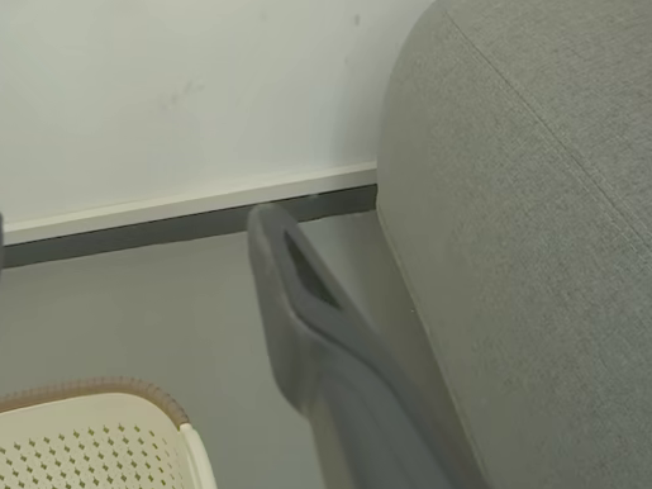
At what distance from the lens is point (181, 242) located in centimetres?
77.4

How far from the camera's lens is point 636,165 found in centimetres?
34.0

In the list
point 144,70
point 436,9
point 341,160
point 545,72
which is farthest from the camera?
point 341,160

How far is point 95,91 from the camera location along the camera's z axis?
2.017ft

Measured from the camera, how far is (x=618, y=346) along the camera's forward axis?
1.026 feet

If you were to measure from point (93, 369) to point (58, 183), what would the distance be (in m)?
0.217

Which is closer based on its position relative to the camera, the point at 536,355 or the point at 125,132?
the point at 536,355

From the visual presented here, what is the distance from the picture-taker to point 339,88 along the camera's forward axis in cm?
68.0

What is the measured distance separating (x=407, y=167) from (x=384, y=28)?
0.648ft

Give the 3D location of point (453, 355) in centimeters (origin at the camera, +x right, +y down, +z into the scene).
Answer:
(8.1, 7.3, 47.1)

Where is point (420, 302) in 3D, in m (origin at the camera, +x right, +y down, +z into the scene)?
(0.069, 0.043, 0.532)

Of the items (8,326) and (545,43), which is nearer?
(545,43)

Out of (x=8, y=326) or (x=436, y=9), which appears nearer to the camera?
(x=436, y=9)

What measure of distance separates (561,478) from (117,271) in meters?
0.539

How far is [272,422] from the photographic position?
60.0 centimetres

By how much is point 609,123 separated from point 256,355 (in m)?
0.402

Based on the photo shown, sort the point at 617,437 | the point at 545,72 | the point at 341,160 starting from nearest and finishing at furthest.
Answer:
the point at 617,437
the point at 545,72
the point at 341,160

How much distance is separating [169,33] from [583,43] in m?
0.364

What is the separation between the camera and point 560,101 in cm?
38.4

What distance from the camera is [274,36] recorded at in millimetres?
620

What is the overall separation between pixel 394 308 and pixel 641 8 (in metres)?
0.366

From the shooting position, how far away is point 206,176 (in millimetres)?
723

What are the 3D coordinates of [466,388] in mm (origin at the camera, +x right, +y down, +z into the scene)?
(85, 91, 457)
